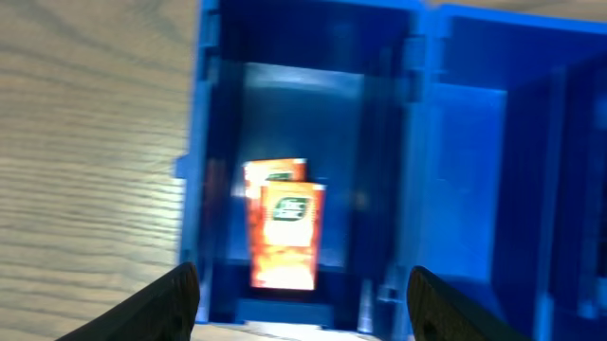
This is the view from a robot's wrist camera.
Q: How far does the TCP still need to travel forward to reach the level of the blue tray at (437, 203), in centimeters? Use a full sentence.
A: The remaining forward travel before the fingers are even with the blue tray at (437, 203) is 11.8 cm.
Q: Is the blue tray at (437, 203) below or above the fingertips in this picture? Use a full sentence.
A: The blue tray at (437, 203) appears above the fingertips in the picture.
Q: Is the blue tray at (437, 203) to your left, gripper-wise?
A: no
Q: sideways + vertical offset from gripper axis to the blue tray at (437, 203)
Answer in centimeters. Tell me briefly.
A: Move the gripper 9.1 cm right and 4.1 cm down.
